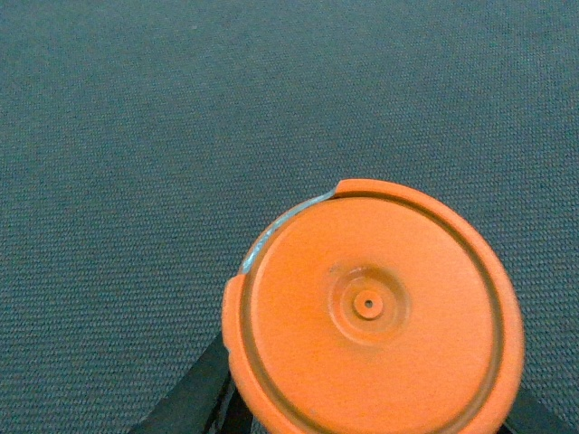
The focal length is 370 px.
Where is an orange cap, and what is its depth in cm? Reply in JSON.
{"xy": [373, 321], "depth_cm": 6.4}
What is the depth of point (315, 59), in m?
0.218
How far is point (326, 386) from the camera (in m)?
0.061
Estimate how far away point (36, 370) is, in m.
0.138
